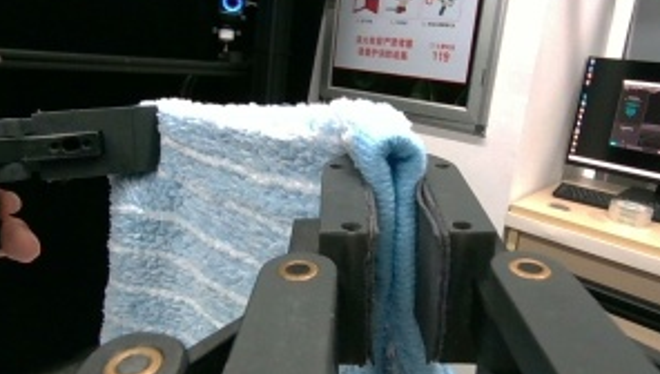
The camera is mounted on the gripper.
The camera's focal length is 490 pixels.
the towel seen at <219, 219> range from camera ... 16.7 centimeters
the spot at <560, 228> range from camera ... 122.4 centimeters
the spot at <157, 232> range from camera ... 18.3 centimeters
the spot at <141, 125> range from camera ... 17.2 centimeters
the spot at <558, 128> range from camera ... 147.6 centimeters
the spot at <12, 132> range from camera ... 15.9 centimeters
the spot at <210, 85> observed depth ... 147.6 centimeters
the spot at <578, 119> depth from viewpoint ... 155.3 centimeters
